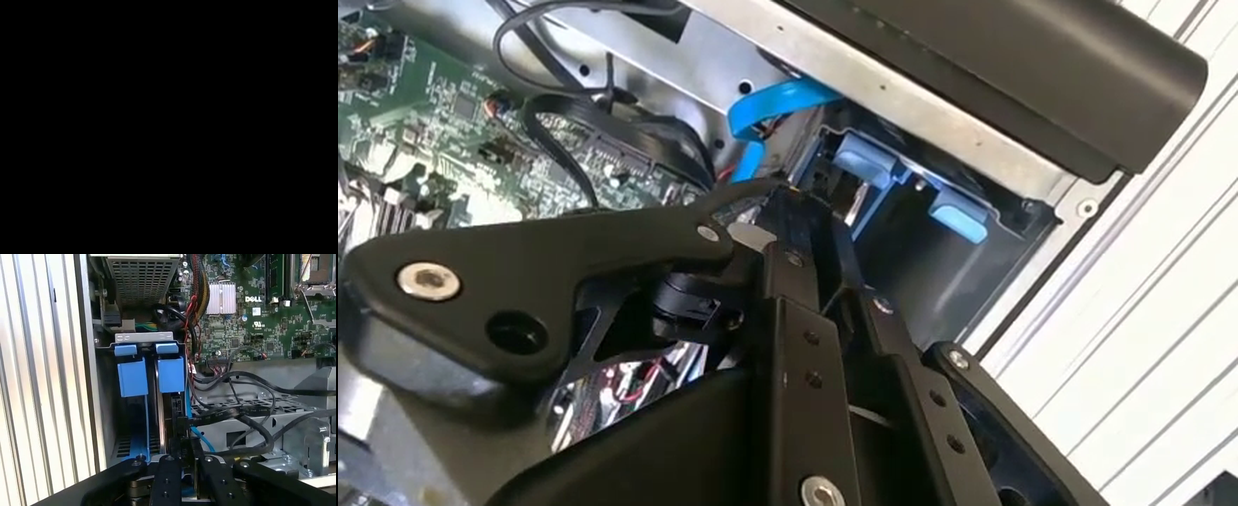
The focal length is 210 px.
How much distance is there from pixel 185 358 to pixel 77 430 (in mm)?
220

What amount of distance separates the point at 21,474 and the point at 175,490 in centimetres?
31.6

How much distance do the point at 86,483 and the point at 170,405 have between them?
9.3 cm

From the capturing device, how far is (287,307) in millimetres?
319

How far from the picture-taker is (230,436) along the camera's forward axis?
9.45 inches

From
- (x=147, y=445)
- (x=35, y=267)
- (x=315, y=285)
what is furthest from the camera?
(x=315, y=285)

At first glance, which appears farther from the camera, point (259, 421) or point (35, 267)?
point (35, 267)

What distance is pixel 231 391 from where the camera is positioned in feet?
1.08

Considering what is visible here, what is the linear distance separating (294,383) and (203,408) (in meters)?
0.18

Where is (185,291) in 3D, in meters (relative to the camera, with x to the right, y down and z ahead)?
(0.025, -0.127, 0.288)

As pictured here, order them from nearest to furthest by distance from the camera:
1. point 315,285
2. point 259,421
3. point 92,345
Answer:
point 92,345 < point 259,421 < point 315,285

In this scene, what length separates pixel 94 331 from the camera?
0.14m

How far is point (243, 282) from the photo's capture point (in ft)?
0.99

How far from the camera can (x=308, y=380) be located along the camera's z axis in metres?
0.28

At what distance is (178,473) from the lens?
0.09 meters

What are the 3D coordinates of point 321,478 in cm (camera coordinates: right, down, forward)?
(13.5, 8.4, 18.1)

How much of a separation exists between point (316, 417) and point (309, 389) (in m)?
0.09

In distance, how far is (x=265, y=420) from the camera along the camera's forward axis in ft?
0.80

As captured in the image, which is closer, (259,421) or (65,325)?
(259,421)

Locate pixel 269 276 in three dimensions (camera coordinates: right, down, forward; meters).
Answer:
(0.149, -0.154, 0.300)

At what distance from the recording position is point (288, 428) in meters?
0.23

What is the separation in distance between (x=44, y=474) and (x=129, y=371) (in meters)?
0.25
